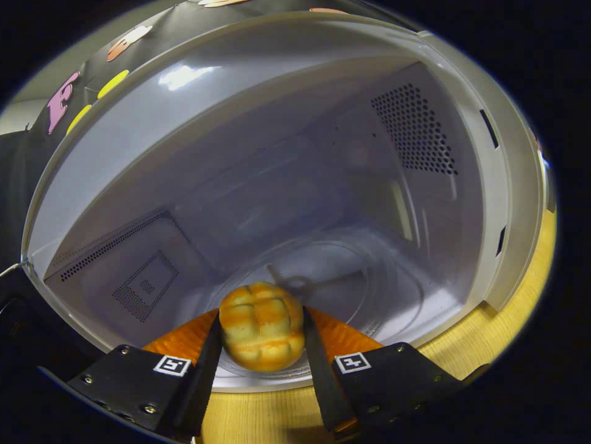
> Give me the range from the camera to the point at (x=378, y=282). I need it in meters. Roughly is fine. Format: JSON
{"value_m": 0.16}
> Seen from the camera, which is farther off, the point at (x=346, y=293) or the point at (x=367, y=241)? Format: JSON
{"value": "point at (x=367, y=241)"}
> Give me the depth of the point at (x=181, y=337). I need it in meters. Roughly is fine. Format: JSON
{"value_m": 0.08}
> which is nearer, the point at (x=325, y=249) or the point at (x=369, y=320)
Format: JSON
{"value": "point at (x=369, y=320)"}
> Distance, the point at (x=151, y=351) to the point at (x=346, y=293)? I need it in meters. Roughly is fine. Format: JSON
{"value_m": 0.16}
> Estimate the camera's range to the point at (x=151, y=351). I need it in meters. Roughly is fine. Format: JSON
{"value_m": 0.05}
